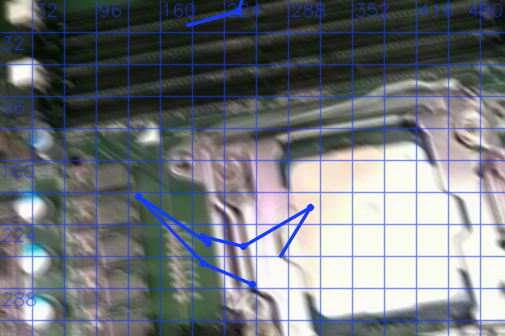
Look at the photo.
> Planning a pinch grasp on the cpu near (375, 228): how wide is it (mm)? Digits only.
49
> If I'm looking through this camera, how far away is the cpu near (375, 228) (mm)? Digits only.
169
